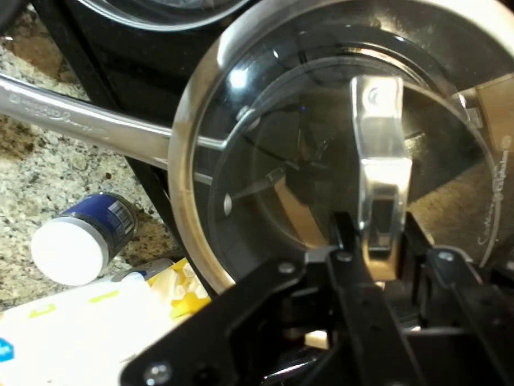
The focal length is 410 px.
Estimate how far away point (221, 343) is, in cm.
9.0
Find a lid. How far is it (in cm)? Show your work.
Pixel: (67, 247)
Opposite edges: (40, 228), (98, 274)
Size in pixels = √((98 - 40)² + (274 - 228)²) = 74 px
Physical size ≈ 6.4 cm
Distance = focal length × physical size / size in pixels = 410 × 6.4 / 74 = 35.5 cm
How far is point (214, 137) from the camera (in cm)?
19.2
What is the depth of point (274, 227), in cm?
21.0
